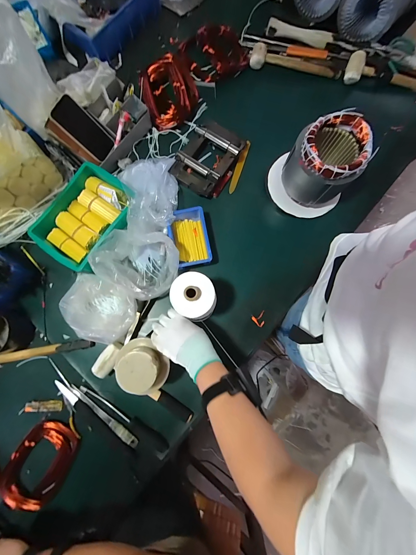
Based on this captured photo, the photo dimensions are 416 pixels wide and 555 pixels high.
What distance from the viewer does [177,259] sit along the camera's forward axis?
1.897ft

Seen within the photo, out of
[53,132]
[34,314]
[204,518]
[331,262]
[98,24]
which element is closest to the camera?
[331,262]

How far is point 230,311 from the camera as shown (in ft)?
2.037

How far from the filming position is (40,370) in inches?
23.55

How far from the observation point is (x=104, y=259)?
1.865 feet

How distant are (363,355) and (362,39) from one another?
98.8 cm

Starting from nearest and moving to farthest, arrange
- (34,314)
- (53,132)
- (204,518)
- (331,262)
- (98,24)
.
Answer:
(331,262)
(53,132)
(34,314)
(98,24)
(204,518)

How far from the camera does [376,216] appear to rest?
1519mm

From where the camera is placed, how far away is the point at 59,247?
0.604 m

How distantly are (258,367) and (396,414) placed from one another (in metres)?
0.938

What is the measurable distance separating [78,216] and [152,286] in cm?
27.9

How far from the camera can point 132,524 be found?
25.16 inches

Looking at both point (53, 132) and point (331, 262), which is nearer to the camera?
point (331, 262)

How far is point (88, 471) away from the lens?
564 millimetres

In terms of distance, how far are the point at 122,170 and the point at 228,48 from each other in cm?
53.0

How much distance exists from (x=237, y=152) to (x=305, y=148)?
7.81 inches

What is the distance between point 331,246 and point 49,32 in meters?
1.023

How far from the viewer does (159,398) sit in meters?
0.577

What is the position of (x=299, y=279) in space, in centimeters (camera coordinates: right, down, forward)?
(24.4, 0.4, 64.5)

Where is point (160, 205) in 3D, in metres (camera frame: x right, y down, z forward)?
(-0.128, -0.192, 0.623)

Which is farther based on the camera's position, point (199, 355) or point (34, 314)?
point (34, 314)

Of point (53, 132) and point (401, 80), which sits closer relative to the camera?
point (53, 132)

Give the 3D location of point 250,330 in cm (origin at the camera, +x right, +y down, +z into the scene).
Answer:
(10.6, 13.3, 61.3)
